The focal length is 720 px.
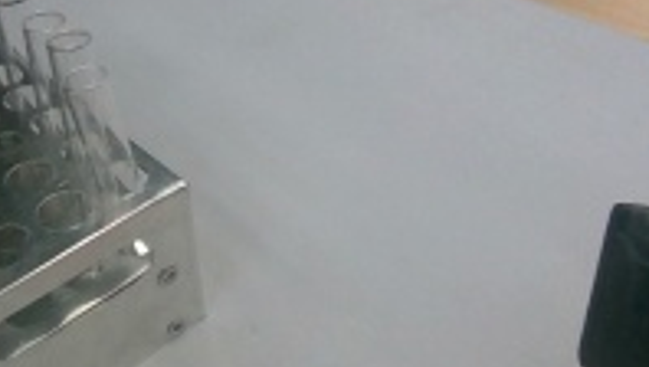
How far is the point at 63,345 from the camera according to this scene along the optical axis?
22.9 centimetres

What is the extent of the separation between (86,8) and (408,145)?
0.824 feet

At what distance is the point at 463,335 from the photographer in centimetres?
28.3

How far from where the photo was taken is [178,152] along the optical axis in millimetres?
364

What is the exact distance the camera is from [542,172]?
355mm

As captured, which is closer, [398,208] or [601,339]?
[601,339]

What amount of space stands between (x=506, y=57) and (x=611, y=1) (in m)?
0.127

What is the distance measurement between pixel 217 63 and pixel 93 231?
22.3cm

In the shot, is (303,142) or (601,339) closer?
(601,339)

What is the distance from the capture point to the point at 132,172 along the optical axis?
0.234 m

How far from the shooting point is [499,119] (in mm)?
385

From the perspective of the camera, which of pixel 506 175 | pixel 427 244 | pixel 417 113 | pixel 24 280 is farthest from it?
pixel 417 113

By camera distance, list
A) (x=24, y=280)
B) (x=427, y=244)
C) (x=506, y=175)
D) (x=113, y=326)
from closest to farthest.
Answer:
(x=24, y=280)
(x=113, y=326)
(x=427, y=244)
(x=506, y=175)

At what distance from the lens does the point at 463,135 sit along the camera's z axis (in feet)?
1.232

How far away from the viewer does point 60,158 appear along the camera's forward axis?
0.244 metres

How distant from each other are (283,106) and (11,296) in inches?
8.57

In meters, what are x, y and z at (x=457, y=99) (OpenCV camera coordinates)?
(0.066, -0.043, 0.398)

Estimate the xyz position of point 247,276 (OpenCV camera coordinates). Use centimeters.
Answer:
(-3.3, 4.0, 30.1)

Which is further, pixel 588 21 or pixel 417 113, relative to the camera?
pixel 588 21

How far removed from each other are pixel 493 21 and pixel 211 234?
23.4 centimetres

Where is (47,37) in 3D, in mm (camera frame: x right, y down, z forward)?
(-93, -49, 230)

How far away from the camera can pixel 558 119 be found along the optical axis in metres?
0.385

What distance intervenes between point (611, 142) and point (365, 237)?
13.3 centimetres
